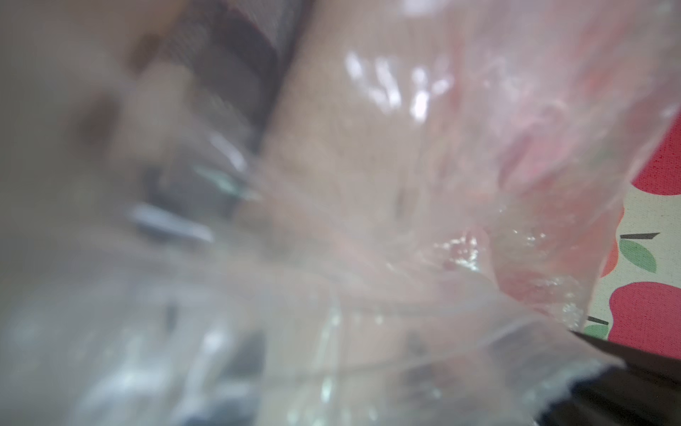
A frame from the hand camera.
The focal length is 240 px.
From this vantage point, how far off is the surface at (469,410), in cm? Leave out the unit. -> 5.9
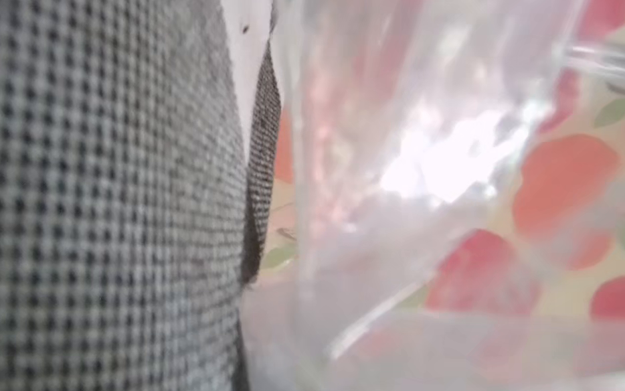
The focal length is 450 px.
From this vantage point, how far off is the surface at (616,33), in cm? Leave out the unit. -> 79.4
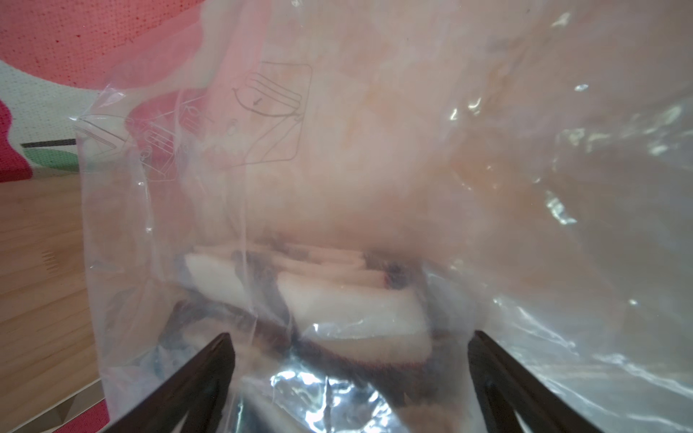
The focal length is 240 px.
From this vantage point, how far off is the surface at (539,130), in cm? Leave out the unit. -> 8.8
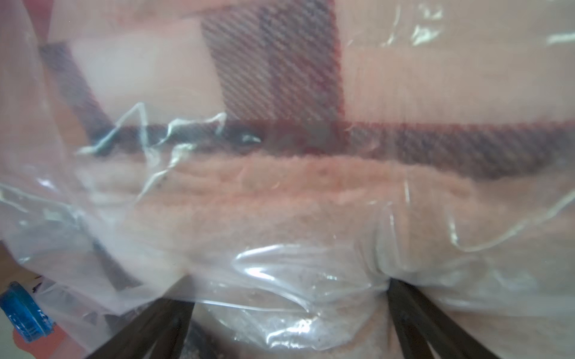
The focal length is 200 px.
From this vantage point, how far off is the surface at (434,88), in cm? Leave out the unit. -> 6.5
